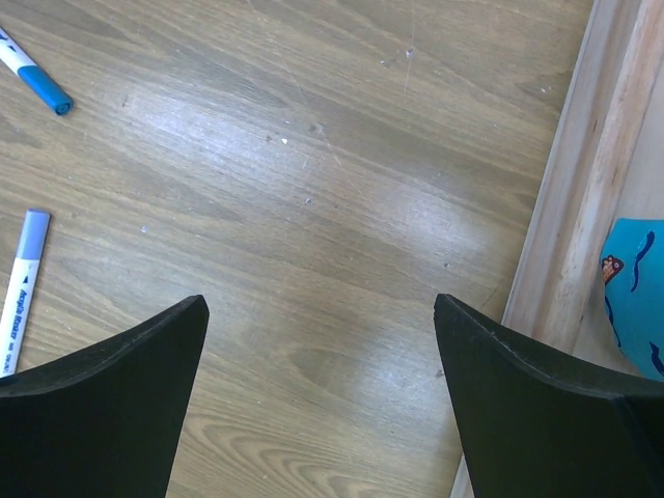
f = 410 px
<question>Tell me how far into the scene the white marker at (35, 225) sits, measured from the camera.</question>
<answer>24.7 cm.</answer>
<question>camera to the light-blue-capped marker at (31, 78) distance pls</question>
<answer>23.7 cm.</answer>
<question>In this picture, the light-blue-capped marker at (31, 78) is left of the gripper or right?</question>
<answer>Left.</answer>
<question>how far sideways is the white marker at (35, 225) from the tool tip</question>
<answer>17.7 cm to the left.</answer>
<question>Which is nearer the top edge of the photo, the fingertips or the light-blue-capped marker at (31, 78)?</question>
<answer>The light-blue-capped marker at (31, 78).</answer>
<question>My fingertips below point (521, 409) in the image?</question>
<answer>No.</answer>
